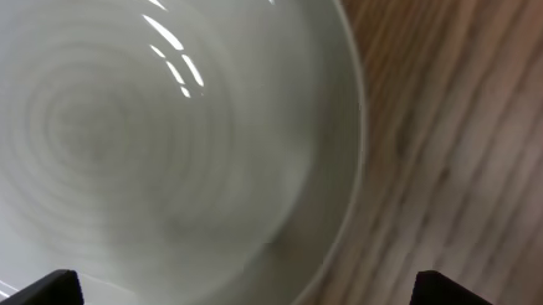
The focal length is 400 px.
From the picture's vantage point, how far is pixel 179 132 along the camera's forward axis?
144 mm

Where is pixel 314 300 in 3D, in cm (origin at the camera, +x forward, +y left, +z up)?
(16.1, -1.7, -5.9)

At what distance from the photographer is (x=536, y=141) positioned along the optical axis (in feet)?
0.489

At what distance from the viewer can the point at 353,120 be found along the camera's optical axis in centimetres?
14.5

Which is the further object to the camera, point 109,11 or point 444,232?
point 444,232

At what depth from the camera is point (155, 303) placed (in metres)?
0.160

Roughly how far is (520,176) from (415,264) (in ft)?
0.161

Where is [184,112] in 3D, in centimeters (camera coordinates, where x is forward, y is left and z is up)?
(14.3, 3.1, 1.4)

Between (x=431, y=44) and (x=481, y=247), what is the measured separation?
79 millimetres

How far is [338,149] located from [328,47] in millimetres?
36

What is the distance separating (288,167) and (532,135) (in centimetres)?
8.6

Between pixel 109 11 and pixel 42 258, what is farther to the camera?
pixel 42 258

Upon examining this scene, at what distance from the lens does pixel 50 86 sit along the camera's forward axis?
139 millimetres

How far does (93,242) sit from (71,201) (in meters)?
0.018

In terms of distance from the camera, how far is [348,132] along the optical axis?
5.75 inches

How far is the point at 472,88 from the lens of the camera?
14.4 centimetres

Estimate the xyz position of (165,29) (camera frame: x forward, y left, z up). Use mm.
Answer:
(136, 36, 43)

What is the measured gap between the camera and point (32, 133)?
5.61 inches

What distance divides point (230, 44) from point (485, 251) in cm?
12.2

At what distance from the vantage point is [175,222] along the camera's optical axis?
0.152 metres
